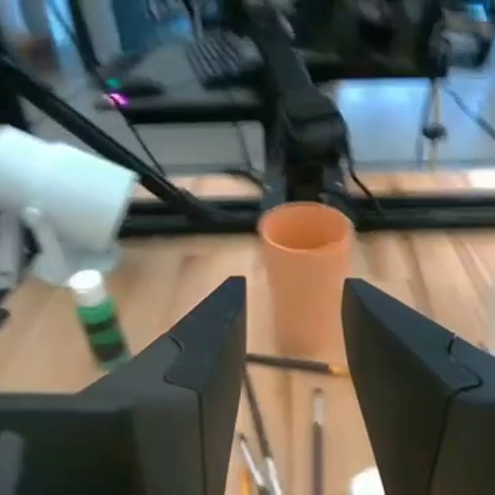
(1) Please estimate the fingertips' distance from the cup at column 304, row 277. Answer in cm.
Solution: 25.8 cm from the fingertips.
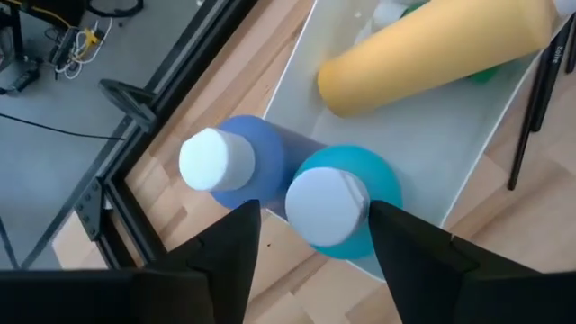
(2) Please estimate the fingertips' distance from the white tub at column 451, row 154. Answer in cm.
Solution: 17.0 cm from the fingertips.
